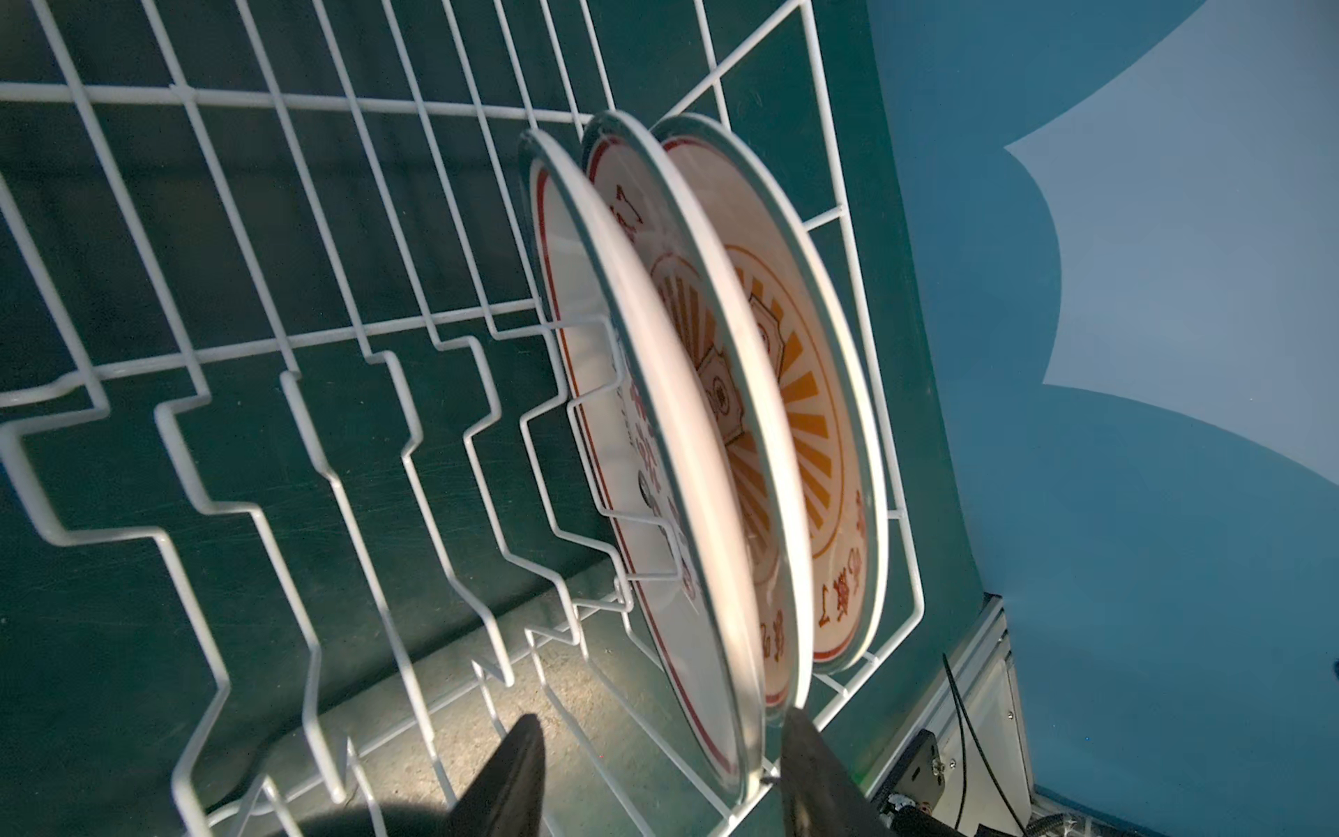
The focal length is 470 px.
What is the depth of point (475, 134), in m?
0.222
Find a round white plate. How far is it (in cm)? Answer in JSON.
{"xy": [722, 329], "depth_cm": 9.4}
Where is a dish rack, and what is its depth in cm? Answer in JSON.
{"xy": [183, 358], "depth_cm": 16.7}
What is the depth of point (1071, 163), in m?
0.408
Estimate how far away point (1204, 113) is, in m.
0.350
